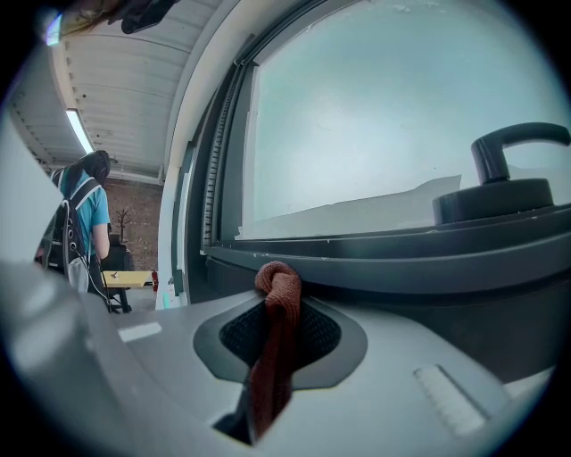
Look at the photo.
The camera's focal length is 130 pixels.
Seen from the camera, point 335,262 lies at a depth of 70 mm.
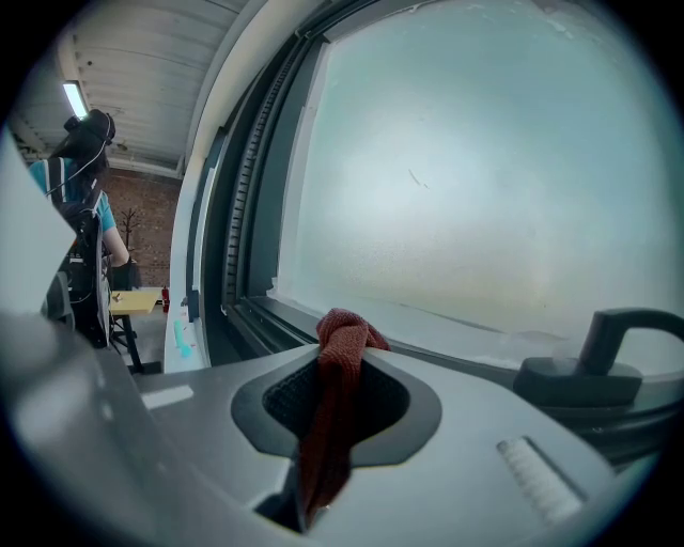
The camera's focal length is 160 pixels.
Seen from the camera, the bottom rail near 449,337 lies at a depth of 117 mm.
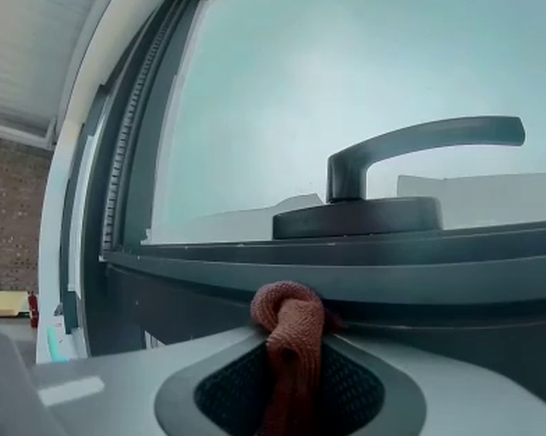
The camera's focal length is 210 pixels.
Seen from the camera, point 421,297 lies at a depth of 70 mm.
